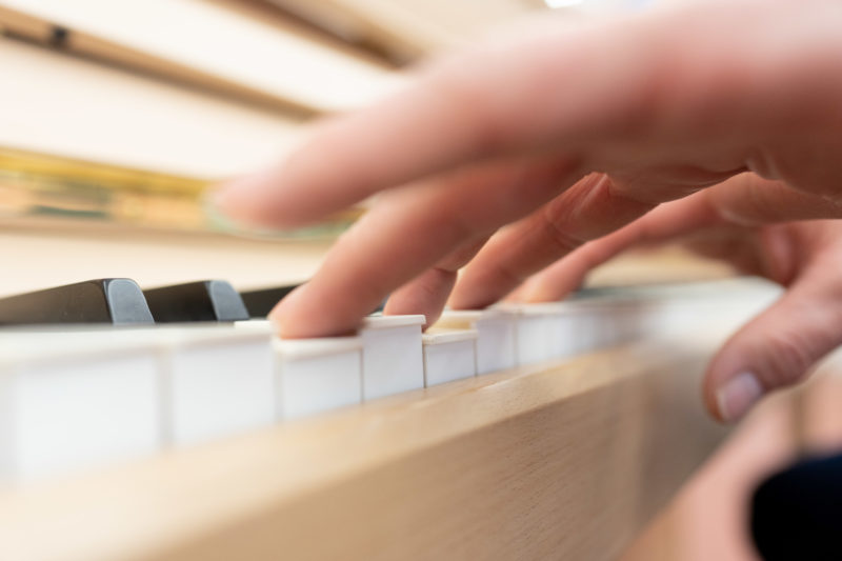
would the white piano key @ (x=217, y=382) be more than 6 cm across no
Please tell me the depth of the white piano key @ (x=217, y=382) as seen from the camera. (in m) 0.168 m
